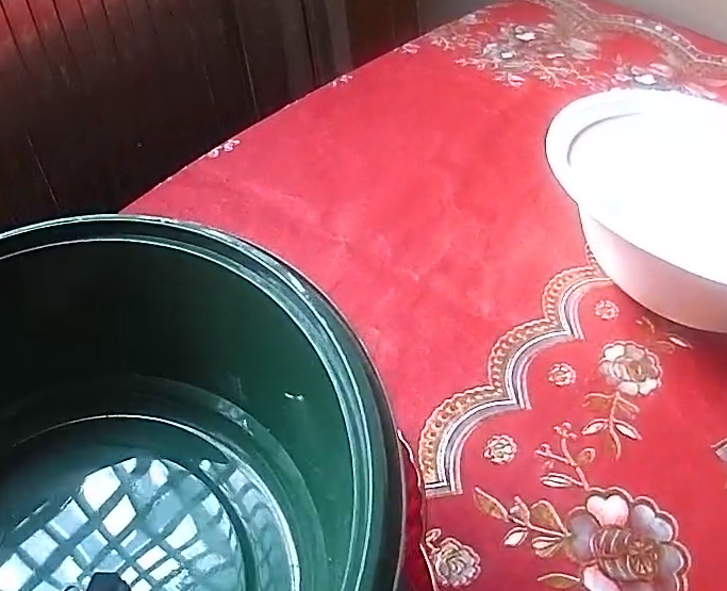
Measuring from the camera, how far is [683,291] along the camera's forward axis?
9.09 inches

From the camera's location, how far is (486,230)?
0.316 metres

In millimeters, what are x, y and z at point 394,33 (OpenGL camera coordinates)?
(46, 316, -749)

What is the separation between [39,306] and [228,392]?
6.2 centimetres

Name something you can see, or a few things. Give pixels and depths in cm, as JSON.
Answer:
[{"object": "desk", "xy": [628, 466], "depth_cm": 22.0}]

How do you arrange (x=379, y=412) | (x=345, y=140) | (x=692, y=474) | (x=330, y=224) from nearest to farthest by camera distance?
1. (x=379, y=412)
2. (x=692, y=474)
3. (x=330, y=224)
4. (x=345, y=140)

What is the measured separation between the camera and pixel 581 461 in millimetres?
223

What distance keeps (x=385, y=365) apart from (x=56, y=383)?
0.412 feet

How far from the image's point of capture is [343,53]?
2.388ft

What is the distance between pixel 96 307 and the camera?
0.179 metres

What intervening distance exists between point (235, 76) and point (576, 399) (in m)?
0.530

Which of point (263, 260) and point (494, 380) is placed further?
point (494, 380)

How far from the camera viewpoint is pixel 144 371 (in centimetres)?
18.6

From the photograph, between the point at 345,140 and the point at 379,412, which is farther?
the point at 345,140

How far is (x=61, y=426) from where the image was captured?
185 mm

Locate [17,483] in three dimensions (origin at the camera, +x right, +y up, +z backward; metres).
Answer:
(-0.105, -0.055, -0.174)

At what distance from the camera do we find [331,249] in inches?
12.18

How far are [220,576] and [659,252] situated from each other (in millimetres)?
182
